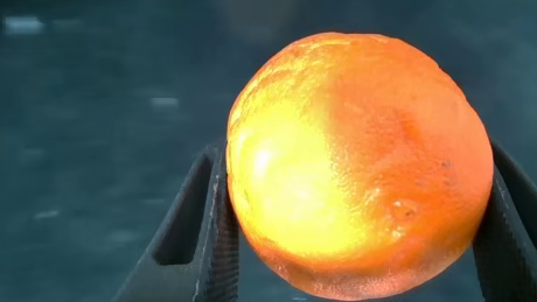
Not the length, the width: how wide is the orange @ column 361, row 168? 6.4 centimetres
